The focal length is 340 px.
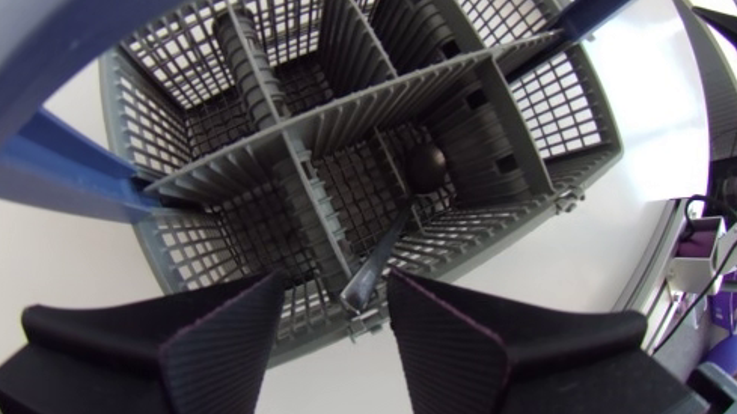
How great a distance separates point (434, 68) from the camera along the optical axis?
128mm

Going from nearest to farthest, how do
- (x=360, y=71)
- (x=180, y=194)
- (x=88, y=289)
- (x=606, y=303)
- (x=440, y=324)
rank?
(x=440, y=324) → (x=180, y=194) → (x=360, y=71) → (x=88, y=289) → (x=606, y=303)

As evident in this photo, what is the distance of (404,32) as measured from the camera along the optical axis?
0.181 metres

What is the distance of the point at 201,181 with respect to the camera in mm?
125

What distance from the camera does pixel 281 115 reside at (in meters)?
0.126

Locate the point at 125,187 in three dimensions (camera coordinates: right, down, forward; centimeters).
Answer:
(-7.7, -0.5, 8.9)

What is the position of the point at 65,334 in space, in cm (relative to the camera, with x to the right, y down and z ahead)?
(-4.5, 2.1, 3.4)

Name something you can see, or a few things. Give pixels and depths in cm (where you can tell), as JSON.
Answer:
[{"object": "grey cutlery basket", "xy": [317, 122], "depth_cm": 12.7}, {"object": "slim metal handle", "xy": [373, 262]}]

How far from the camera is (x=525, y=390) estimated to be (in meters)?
0.041

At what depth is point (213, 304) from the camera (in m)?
0.064

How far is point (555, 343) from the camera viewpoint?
1.70 inches

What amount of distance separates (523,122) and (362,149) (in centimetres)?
11.3

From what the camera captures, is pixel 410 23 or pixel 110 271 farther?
pixel 110 271

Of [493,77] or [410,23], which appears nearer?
[493,77]

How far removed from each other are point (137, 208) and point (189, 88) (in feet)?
0.371

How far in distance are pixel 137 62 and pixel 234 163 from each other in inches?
2.91

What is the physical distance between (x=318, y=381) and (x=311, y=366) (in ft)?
0.046

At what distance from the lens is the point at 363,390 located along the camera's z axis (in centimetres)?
23.2
